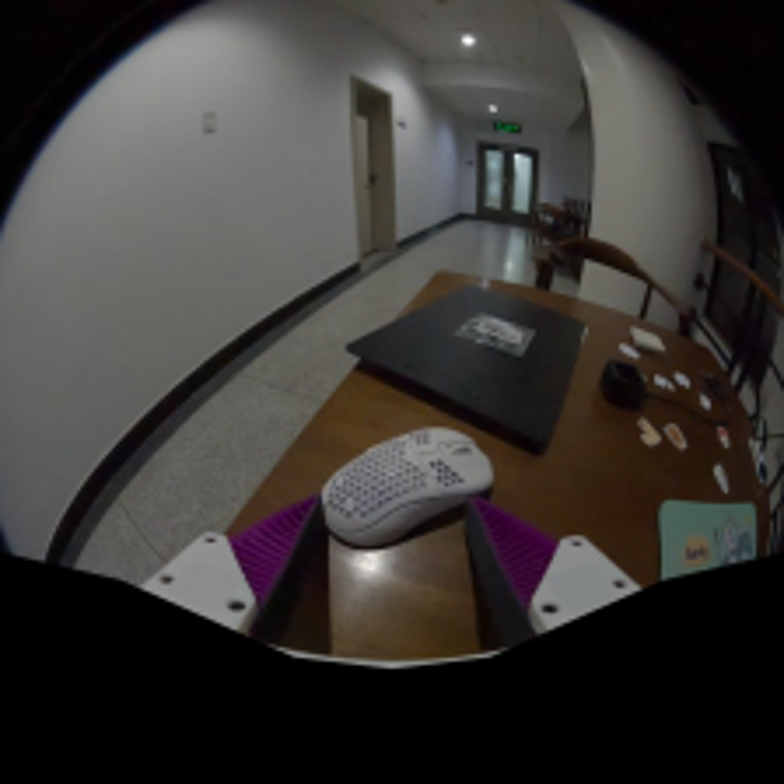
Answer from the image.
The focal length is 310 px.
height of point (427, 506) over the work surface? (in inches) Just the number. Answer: 0.6
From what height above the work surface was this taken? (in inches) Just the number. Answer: 7.7
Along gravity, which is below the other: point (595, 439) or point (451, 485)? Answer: point (595, 439)
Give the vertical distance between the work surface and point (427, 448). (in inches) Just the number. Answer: 1.2
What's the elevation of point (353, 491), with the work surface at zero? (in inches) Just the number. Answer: 0.9
